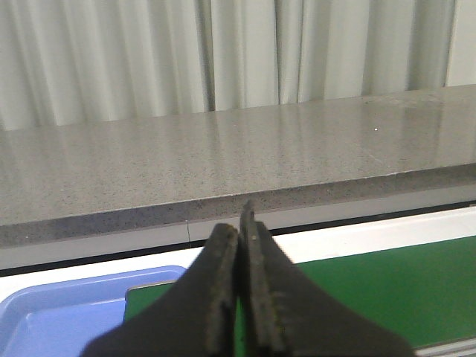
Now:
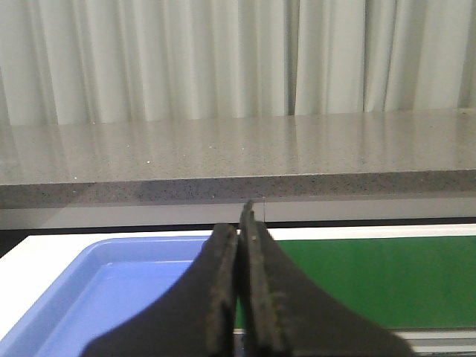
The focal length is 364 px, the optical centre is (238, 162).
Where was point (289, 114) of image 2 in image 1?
[210, 109]
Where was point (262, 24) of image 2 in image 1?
[174, 18]
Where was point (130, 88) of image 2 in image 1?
[34, 90]
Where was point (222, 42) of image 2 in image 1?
[133, 38]
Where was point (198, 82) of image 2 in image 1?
[111, 81]
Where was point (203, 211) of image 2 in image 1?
[126, 240]
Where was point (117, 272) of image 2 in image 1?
[40, 324]
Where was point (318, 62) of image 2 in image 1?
[234, 56]
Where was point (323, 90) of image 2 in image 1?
[241, 83]
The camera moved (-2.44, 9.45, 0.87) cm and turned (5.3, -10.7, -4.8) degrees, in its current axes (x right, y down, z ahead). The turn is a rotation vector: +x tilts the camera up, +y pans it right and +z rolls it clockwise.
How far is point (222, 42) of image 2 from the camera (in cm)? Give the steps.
In image 1: (133, 38)
Lens distortion: small
Corrected for the turn = (133, 38) rotated by (-5.3, 10.7, 4.8) degrees = (214, 73)
Disparity in y = 73 - 42 = 31 px
Pixels from centre = 73 - 162 = -89 px
Depth = (focal length * move down - pixels from centre * move ahead) / disparity = (364 * 9.45 - (-89) * 0.87) / 31 = (3439.8 - (-77.43)) / 31 = 3517.23 / 31 = 113.5 cm
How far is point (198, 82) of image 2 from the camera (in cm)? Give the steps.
In image 1: (111, 81)
Lens distortion: small
Corrected for the turn = (111, 81) rotated by (-5.3, 10.7, 4.8) degrees = (190, 112)
Disparity in y = 112 - 82 = 30 px
Pixels from centre = 112 - 162 = -50 px
Depth = (focal length * move down - pixels from centre * move ahead) / disparity = (364 * 9.45 - (-50) * 0.87) / 30 = (3439.8 - (-43.5)) / 30 = 3483.3 / 30 = 116.1 cm
